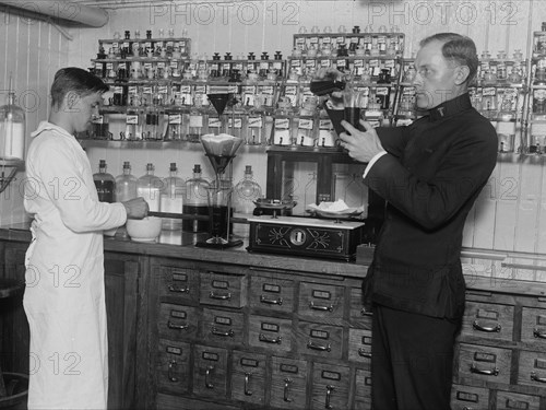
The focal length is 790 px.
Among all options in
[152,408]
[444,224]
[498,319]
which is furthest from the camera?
[152,408]

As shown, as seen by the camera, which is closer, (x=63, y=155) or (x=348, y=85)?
(x=63, y=155)

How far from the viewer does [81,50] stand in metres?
5.51

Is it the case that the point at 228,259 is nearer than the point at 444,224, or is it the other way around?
the point at 444,224

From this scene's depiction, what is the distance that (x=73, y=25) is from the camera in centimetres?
551

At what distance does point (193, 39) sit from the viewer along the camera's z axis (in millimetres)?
5186

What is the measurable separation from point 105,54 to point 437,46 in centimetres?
274

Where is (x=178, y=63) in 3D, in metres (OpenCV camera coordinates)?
(-0.60, -0.89, 4.99)

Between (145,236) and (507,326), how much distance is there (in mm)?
1964

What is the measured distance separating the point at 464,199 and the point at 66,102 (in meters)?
1.72

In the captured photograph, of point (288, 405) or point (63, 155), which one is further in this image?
point (288, 405)

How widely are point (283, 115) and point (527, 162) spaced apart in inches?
55.8

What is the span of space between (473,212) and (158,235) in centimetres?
182

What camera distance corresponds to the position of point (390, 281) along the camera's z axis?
123 inches

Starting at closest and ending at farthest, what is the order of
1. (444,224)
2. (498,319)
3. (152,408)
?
(444,224) < (498,319) < (152,408)

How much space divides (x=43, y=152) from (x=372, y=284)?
1464 millimetres

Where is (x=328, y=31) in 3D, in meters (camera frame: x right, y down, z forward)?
(0.33, -1.05, 4.79)

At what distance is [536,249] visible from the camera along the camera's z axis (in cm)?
448

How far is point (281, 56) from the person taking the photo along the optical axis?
4.84m

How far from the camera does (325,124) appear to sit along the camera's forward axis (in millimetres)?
4629

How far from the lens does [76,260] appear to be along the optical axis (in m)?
3.37

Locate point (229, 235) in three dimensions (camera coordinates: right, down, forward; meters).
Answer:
(-0.24, 0.17, 4.41)

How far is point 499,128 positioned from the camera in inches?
173
